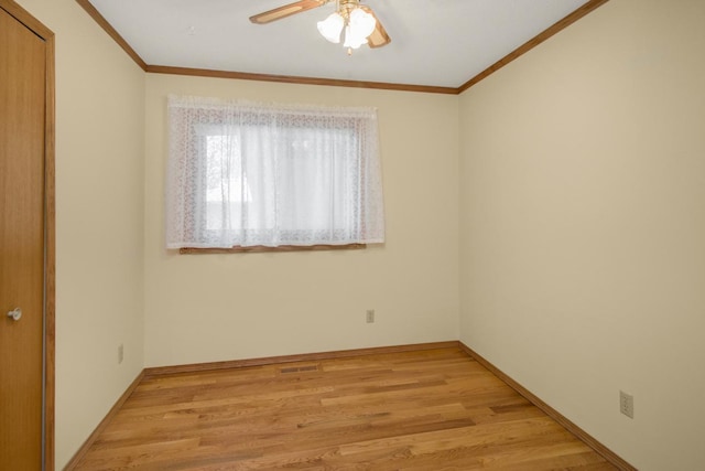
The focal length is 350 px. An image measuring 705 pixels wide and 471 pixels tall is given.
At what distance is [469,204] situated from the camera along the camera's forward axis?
331cm

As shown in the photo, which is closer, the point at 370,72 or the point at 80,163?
the point at 80,163

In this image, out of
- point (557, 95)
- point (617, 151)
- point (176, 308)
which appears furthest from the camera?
point (176, 308)

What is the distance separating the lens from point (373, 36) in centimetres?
194

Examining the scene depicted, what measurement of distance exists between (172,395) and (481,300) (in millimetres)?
2627

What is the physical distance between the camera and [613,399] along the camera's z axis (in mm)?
1924

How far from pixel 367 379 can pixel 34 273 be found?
7.34 feet

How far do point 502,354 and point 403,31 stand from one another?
254cm

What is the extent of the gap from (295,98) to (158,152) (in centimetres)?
124

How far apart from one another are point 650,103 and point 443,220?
192 centimetres

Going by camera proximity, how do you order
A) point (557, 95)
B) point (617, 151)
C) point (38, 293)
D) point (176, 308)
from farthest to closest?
point (176, 308), point (557, 95), point (617, 151), point (38, 293)

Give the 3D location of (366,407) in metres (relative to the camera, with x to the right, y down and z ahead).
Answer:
(0.10, 1.20, 2.44)

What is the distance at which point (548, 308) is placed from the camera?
2369mm

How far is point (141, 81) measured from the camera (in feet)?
9.08

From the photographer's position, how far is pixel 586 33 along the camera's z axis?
2.05m

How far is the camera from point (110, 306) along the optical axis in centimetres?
229

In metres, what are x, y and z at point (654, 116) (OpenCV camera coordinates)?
(1.45, -0.57, 1.68)

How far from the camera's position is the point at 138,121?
2.71 meters

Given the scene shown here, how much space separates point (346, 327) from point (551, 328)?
66.4 inches

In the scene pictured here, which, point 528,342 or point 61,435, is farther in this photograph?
point 528,342

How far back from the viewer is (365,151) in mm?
3207

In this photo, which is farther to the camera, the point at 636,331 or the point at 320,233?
the point at 320,233

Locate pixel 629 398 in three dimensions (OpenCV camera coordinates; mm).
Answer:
(1446, 851, 1829)
